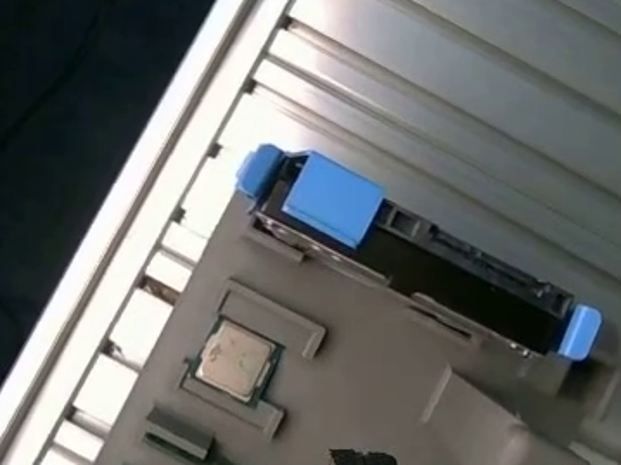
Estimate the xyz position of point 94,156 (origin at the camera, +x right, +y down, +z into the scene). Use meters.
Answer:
(-0.374, -0.132, 1.182)

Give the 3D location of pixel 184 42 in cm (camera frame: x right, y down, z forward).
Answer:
(-22.1, -33.3, 119.2)

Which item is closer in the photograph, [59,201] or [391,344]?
[391,344]

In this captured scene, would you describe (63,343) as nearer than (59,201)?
Yes

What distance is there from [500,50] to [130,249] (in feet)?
0.75

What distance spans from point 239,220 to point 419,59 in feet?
0.43

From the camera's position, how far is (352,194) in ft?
0.68

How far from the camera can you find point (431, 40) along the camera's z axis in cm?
37.0

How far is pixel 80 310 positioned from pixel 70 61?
932 mm

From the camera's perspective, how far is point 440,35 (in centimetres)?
37.1

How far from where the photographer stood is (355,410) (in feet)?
1.17

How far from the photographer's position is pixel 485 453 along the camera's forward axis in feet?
0.80

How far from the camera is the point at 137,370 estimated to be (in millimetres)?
366

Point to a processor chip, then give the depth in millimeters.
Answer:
(236, 356), 349 millimeters

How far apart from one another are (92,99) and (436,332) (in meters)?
0.98

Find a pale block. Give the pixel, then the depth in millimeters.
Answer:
(478, 427), 272 millimeters

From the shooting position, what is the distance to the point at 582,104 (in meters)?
0.37

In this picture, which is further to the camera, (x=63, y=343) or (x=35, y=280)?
(x=35, y=280)

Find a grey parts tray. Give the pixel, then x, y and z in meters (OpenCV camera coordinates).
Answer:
[365, 369], at (0.029, 0.071, 0.358)

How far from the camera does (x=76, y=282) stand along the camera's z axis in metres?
0.36

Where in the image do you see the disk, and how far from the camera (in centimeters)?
[426, 260], 21.2 centimeters
